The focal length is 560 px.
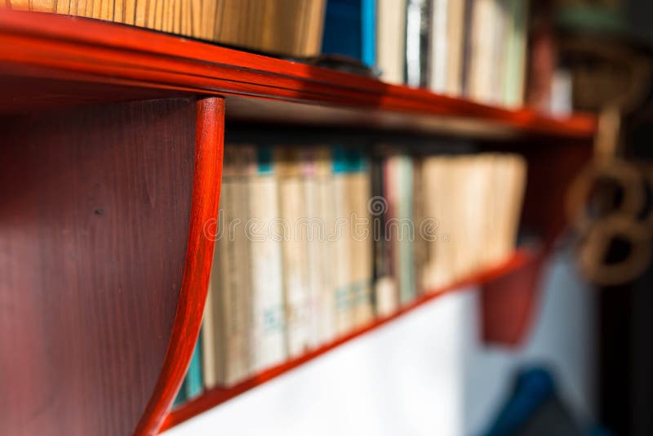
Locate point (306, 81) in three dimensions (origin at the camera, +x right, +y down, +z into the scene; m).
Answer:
(-0.02, -0.12, 0.48)

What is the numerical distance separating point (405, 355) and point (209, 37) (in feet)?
3.19

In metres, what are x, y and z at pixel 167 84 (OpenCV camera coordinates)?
(-0.11, -0.09, 0.38)

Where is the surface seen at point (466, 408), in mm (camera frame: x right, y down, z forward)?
(386, 526, 1534)

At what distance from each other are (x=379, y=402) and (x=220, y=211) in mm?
793

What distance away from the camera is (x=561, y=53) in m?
1.38

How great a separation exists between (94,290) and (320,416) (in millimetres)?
682

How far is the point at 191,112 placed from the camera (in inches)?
16.3

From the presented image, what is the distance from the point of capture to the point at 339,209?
0.72 metres

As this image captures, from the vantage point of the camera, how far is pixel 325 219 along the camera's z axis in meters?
0.70

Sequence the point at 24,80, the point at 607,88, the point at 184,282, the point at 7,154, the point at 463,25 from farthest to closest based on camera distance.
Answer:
the point at 607,88 → the point at 463,25 → the point at 7,154 → the point at 184,282 → the point at 24,80

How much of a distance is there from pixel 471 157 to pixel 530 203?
43 cm

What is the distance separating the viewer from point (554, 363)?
2.02 m

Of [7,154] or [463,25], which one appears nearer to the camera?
[7,154]

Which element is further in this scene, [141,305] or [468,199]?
[468,199]

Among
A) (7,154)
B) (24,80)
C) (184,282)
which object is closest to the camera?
(24,80)

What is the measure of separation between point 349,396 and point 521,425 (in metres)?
0.72

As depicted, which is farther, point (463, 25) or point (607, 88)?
point (607, 88)

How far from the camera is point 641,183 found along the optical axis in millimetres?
1404

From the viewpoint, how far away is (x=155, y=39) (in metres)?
0.35

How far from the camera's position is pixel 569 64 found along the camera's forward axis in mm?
1447

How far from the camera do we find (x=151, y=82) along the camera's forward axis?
0.36m

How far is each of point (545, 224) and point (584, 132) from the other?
23cm
